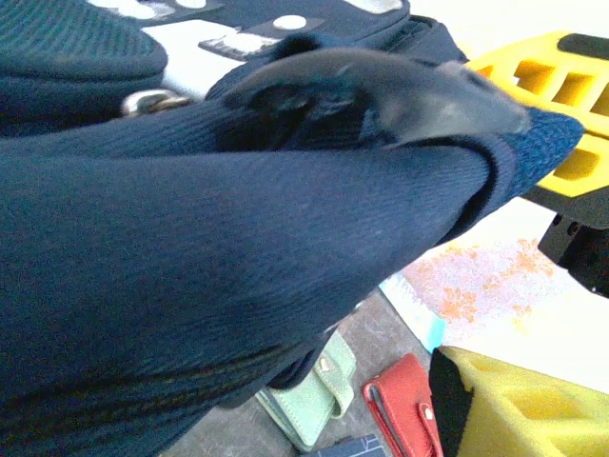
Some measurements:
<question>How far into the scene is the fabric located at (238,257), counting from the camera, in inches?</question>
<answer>2.1 inches</answer>
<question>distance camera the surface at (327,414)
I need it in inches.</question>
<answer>10.4 inches</answer>
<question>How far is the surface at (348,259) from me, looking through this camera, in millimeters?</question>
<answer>60 millimeters</answer>
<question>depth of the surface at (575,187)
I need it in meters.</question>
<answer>0.118 meters</answer>
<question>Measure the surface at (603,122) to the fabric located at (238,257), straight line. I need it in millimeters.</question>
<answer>123 millimeters</answer>
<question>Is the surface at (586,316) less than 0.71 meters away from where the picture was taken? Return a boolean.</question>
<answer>true</answer>
